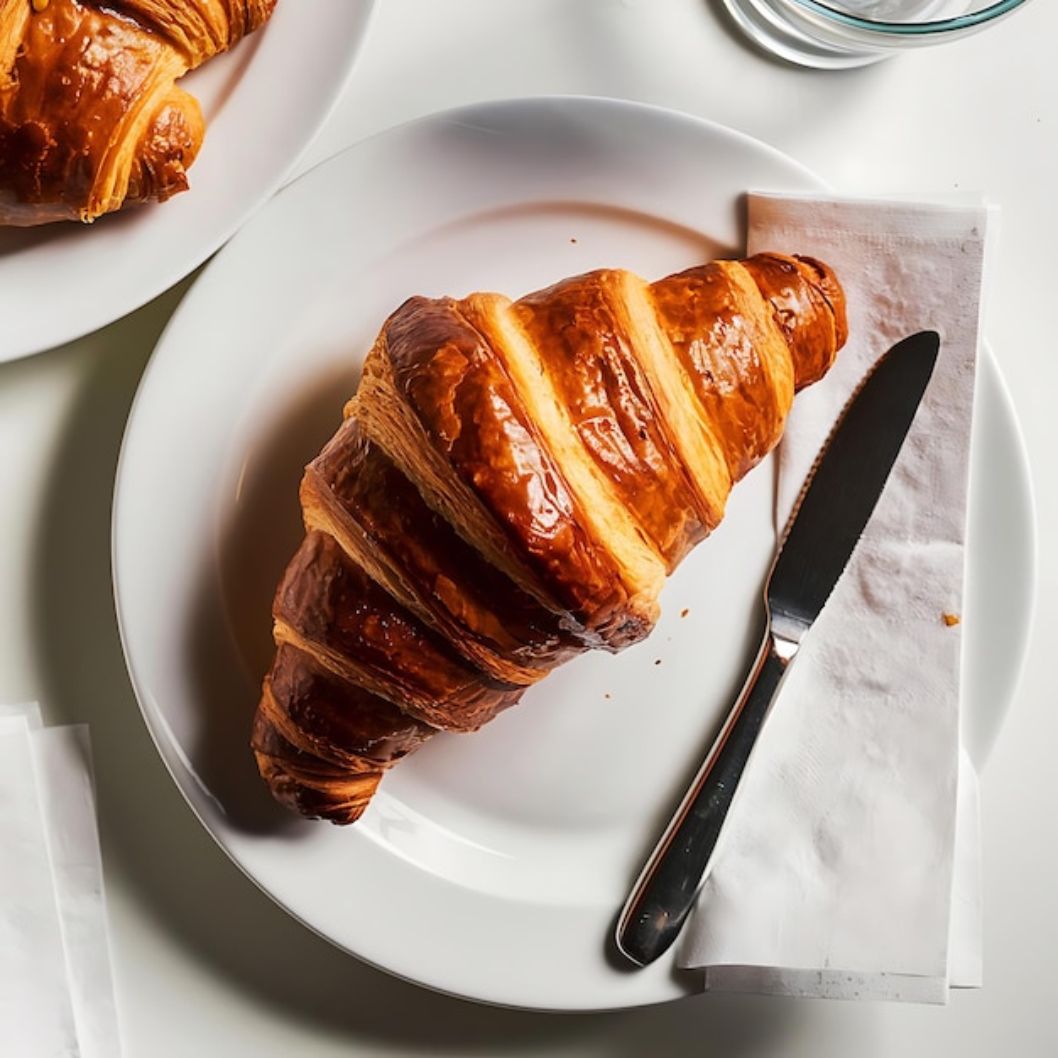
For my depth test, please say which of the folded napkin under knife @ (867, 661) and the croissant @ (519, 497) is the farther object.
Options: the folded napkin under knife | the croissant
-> the folded napkin under knife
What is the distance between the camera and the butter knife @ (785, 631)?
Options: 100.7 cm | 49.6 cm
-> 49.6 cm
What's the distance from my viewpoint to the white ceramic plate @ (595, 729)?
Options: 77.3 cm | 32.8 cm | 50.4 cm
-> 50.4 cm
